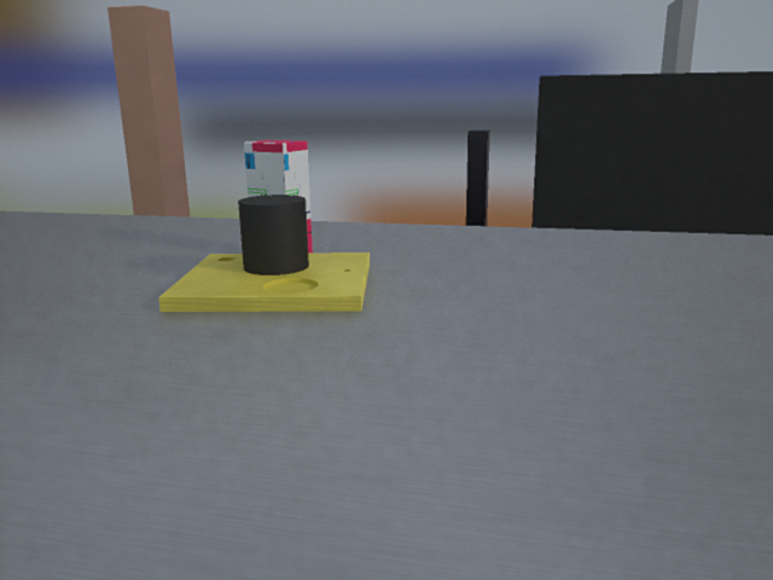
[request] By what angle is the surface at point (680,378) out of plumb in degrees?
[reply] 90 degrees
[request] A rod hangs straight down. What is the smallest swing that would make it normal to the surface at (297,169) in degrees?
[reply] 90 degrees
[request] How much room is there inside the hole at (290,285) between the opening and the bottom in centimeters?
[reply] 0.4cm
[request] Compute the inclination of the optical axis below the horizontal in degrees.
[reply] 17 degrees
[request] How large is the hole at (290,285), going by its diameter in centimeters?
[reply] 4.1cm
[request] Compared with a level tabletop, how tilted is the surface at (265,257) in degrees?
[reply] 90 degrees
